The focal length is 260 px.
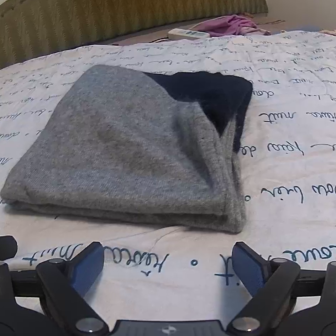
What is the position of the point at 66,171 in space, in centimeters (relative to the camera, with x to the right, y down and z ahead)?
(-8.7, 0.2, 21.6)

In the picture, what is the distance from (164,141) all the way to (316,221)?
14.3 cm

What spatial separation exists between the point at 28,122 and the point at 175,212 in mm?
309

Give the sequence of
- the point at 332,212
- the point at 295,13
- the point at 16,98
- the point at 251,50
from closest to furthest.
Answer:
the point at 332,212
the point at 16,98
the point at 251,50
the point at 295,13

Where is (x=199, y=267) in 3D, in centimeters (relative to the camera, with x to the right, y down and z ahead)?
(1.9, 6.1, 15.6)

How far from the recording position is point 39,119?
36.9 cm

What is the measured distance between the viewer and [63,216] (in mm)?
203

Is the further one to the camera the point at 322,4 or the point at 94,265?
the point at 322,4

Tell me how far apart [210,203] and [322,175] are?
11.5 cm

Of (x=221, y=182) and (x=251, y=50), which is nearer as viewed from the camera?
(x=221, y=182)

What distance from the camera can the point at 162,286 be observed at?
0.15 m

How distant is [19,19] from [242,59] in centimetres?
89.4

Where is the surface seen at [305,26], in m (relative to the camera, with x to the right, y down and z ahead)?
(0.813, -0.862, 1.280)

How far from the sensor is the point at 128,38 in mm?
1154

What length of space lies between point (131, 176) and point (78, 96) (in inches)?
4.92

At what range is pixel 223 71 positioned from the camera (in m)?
0.45

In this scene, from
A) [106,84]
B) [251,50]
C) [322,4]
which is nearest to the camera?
[106,84]

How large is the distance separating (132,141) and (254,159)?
4.40 inches

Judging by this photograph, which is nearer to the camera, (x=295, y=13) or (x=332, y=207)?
(x=332, y=207)

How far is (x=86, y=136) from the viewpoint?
0.24m

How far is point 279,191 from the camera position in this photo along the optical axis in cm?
20.0

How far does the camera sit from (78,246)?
0.18m

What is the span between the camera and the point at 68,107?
0.865 ft
